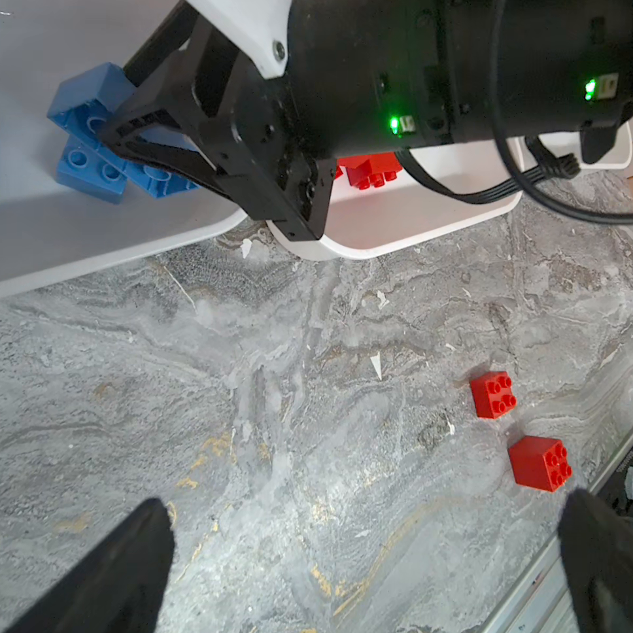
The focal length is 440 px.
[request] Give me the fingertip distance to the red lego located at <375, 168>.
[reply] 265 millimetres
[request] how far is the small square red plastic brick located at <537, 457> off the gripper centerline, left or right?
[reply] right 149 millimetres
[request] How far should I advance the hand so its fingertips are level with the small square red plastic brick located at <537, 457>?
[reply] 208 millimetres
